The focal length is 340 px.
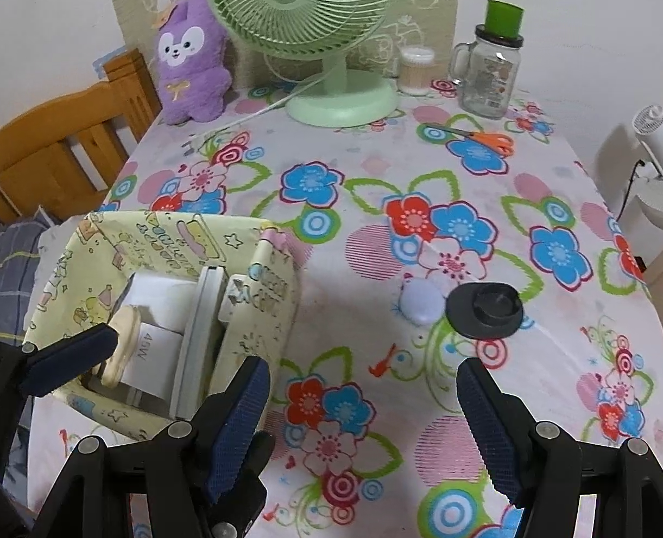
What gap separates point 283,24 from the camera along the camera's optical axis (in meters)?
0.286

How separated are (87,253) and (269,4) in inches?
11.78

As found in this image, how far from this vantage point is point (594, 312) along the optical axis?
251 millimetres

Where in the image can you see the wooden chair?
(50, 150)

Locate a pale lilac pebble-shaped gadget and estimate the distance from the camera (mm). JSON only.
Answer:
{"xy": [422, 302], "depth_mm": 270}

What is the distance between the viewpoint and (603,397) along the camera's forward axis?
0.205m

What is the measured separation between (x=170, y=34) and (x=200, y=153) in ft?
0.725

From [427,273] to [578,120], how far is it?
2.020ft

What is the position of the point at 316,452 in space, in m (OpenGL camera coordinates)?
(-0.014, -0.134, -0.219)

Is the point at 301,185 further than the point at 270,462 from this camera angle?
Yes

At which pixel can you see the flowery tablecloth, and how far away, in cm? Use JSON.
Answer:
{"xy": [365, 166], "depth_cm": 38.2}

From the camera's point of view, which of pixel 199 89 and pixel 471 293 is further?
pixel 199 89

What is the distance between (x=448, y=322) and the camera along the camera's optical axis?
26.7cm

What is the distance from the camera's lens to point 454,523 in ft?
0.580

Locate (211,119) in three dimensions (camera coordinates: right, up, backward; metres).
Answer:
(-0.199, 0.243, -0.483)

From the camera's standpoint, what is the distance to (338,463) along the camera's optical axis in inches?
8.39

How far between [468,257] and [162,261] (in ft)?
0.925

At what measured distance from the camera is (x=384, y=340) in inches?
10.36

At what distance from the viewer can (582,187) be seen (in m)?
0.347

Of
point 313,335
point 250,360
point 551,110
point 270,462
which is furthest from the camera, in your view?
point 551,110
